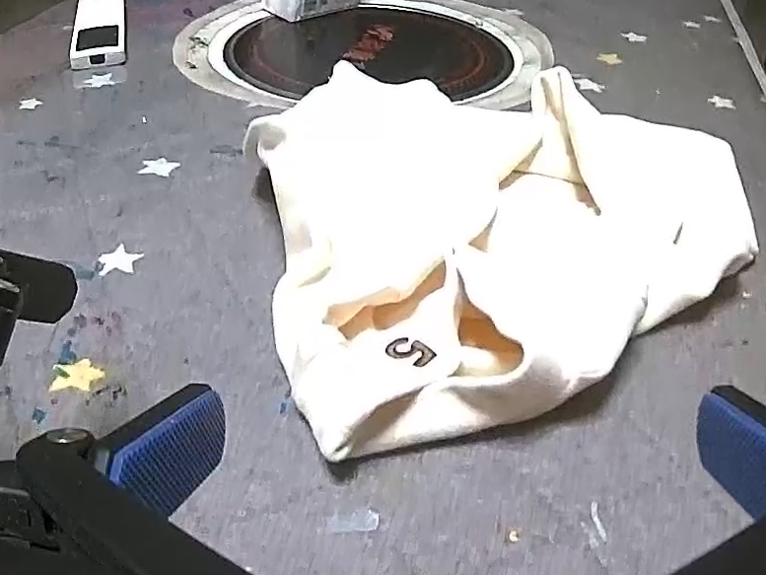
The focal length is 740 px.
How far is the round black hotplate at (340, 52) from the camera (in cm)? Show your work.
Real span: about 24.4 cm
Endpoints: (224, 51), (514, 54)
Span in the image = sqrt((514 - 224)^2 + (54 - 51)^2) = 290 px
Distance = focal length * real span / span in the image = 740 * 24.4 / 290 = 62.3 cm
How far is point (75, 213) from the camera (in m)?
0.356
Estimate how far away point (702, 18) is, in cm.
78.8
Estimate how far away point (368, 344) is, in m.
0.283
